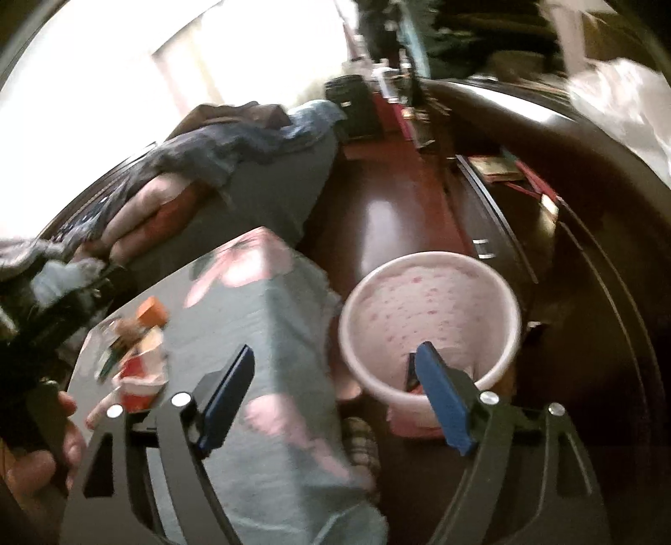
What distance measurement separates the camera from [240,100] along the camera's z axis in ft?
8.028

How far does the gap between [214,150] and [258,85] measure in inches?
105.80

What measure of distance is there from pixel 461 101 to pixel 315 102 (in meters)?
1.356

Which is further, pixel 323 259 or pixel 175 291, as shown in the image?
pixel 323 259

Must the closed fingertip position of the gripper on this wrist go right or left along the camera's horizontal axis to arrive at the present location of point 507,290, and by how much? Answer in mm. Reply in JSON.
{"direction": "right", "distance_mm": 206}

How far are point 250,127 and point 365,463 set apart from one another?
1.048m

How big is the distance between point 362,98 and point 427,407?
8.954 ft

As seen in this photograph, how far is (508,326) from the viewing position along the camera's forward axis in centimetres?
24.5

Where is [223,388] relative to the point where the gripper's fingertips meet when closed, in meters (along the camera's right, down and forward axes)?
(-0.040, 0.002, -0.052)

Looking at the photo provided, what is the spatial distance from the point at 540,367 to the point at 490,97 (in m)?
0.463

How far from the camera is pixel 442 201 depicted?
126.3cm

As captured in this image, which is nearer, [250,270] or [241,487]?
[241,487]

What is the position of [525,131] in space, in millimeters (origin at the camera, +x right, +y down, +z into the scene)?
(245, -191, 225)

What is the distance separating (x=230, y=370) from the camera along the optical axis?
0.288 feet

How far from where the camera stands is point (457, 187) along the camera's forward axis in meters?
0.857

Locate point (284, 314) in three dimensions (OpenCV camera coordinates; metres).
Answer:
(-0.059, 0.041, 0.286)

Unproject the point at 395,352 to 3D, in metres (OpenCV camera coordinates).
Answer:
(0.111, 0.142, 0.466)

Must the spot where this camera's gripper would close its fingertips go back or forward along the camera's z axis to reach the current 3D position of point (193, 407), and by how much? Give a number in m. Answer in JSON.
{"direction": "back", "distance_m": 0.064}

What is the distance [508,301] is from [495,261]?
34.6 cm

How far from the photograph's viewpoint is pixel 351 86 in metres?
2.048

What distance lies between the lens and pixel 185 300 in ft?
1.102

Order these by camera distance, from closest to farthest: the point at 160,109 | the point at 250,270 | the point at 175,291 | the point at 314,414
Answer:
the point at 314,414
the point at 250,270
the point at 175,291
the point at 160,109

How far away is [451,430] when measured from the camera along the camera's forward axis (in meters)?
0.068

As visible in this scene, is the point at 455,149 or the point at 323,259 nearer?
the point at 455,149

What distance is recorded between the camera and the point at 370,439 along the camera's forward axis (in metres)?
0.519

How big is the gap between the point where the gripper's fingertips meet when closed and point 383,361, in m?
0.339

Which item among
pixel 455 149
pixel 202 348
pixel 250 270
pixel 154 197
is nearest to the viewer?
pixel 202 348
